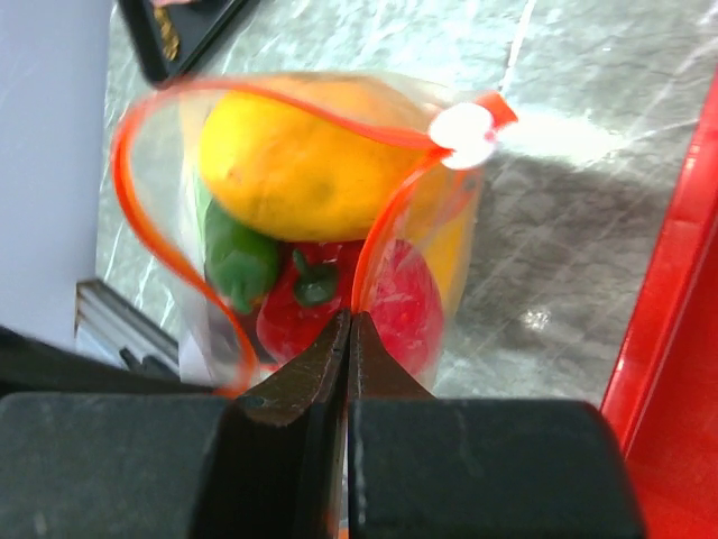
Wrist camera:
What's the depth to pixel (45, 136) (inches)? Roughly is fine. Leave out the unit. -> 22
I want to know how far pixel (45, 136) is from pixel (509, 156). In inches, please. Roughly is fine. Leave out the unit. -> 23
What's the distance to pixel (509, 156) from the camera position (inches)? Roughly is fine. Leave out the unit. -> 11
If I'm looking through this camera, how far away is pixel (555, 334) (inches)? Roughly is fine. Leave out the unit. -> 11
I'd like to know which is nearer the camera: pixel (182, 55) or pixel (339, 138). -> pixel (339, 138)
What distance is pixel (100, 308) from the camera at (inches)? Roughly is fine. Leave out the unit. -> 25
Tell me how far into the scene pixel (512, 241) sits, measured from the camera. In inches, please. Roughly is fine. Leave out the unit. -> 11
